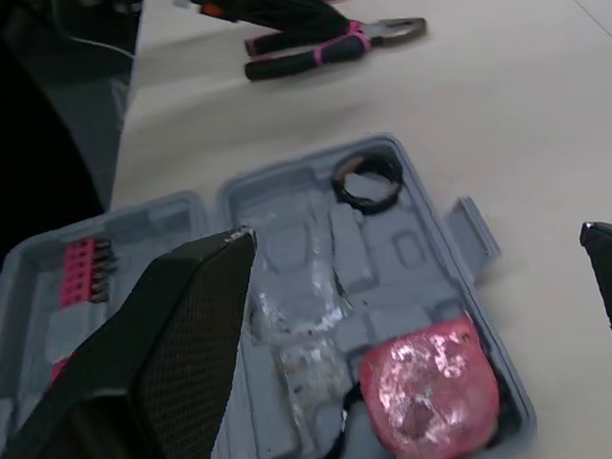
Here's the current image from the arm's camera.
the pink-and-black pliers near <349, 45> distance from the small black tape roll near <374, 163> - 5.3 in
the small black tape roll near <374, 163> width, estimated - 1.7 in
distance camera to the tool case near <346, 280> - 10.4 in
